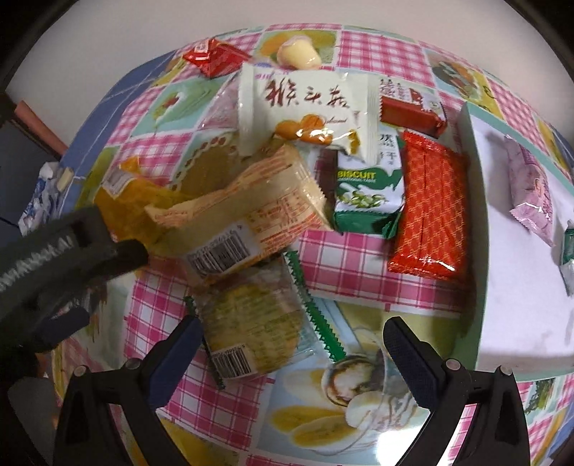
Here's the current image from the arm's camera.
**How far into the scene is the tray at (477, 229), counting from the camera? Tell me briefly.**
Estimated at 105 millimetres.

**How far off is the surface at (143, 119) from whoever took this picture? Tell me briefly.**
The surface at (143, 119) sits about 207 millimetres away.

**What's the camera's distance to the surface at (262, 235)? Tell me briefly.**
Roughly 111 millimetres from the viewpoint.

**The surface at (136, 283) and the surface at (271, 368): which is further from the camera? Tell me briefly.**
My answer is the surface at (136, 283).

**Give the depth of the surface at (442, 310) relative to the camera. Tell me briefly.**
Depth: 115 millimetres.

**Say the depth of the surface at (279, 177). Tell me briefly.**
Roughly 102 millimetres from the viewpoint.

